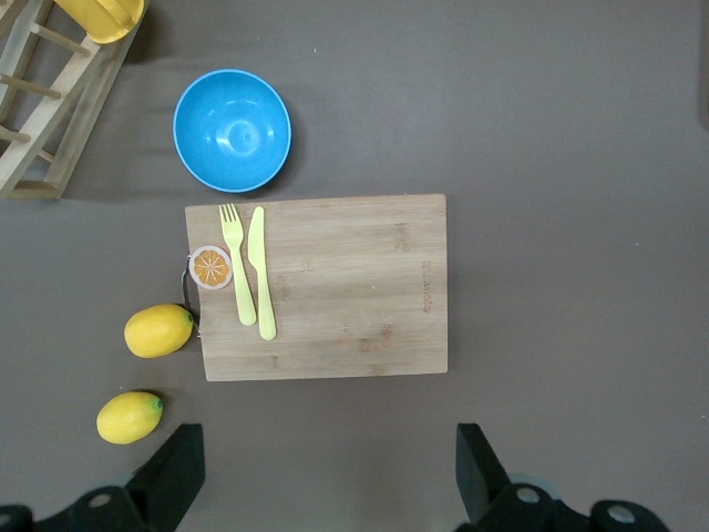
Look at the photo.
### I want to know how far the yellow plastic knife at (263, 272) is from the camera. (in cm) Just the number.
55

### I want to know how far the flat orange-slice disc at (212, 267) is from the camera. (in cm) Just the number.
55

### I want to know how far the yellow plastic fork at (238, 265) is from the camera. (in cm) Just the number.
55

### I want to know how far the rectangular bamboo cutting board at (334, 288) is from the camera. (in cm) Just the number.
56

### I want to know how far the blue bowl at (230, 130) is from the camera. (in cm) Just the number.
52

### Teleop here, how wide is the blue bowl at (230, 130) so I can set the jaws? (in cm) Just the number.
14

